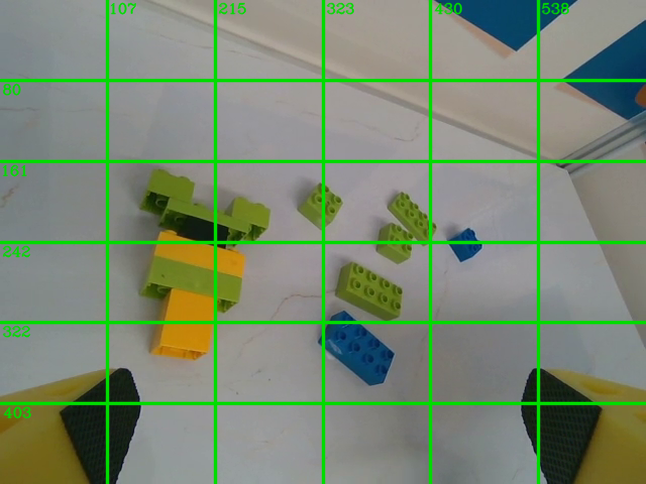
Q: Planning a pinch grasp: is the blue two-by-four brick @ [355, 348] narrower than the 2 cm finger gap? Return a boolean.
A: false
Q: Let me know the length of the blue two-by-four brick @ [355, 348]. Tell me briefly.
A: That's around 6.7 cm.
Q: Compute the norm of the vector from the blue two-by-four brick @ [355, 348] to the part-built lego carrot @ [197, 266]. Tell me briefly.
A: roughly 15.0 cm
